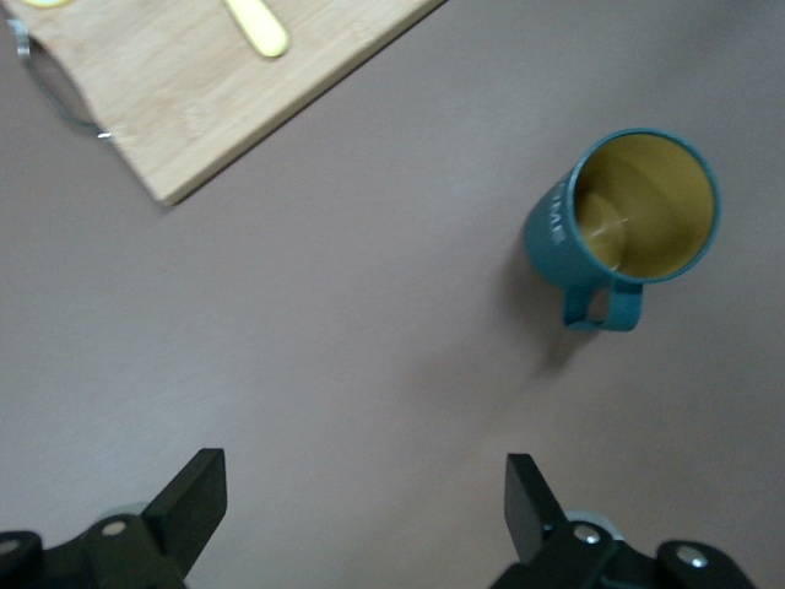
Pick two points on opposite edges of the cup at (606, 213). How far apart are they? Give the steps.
Real size ≈ 7.9 cm
Edge pixels: (566, 174), (672, 277)
Apparent size = √((672 - 566)² + (277 - 174)²) = 148 px
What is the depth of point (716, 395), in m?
0.337
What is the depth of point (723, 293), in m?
0.341
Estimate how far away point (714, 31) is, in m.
0.353
